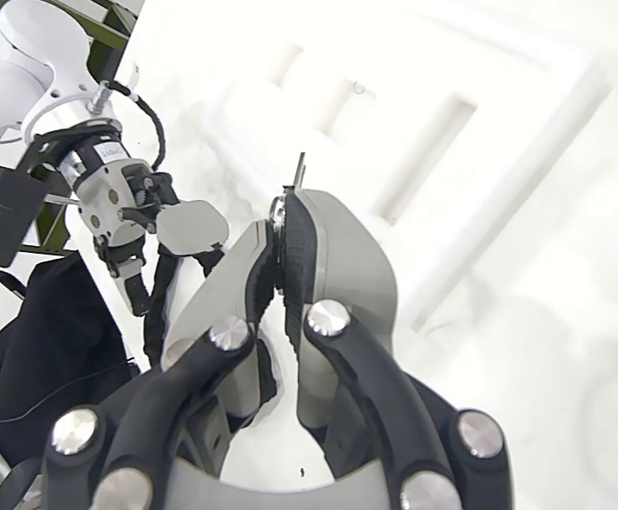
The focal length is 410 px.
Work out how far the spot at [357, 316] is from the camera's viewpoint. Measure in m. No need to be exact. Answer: about 0.10 m
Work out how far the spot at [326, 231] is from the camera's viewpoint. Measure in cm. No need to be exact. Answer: about 10 cm
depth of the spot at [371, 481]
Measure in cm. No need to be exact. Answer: about 7 cm
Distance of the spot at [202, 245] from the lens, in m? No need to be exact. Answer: about 0.34 m
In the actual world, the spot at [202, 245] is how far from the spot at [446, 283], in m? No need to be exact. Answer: about 0.20 m
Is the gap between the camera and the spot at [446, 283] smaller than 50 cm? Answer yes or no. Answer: yes
